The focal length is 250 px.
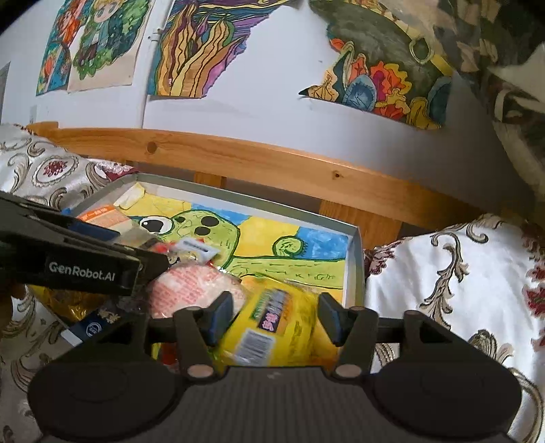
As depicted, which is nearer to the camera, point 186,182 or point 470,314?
point 470,314

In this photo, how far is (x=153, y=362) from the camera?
0.177 ft

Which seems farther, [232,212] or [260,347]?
[232,212]

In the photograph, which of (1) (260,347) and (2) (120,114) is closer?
(1) (260,347)

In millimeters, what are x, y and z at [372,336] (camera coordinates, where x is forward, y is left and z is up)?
(72, -31, -32)

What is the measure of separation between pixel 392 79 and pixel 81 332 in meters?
0.474

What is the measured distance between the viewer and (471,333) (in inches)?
5.35

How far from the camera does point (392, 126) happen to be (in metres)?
0.332

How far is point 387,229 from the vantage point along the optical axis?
1.052 feet

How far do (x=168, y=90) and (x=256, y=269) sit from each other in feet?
1.180

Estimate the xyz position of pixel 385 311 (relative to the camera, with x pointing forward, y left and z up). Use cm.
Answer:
(18.5, -9.0, -6.2)

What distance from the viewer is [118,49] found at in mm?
345

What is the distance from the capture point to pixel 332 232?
31.2cm

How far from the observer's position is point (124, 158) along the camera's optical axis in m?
0.356

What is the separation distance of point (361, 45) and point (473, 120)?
0.734 feet

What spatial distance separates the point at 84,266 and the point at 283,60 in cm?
38.7

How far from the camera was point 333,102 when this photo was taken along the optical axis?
13.32 inches
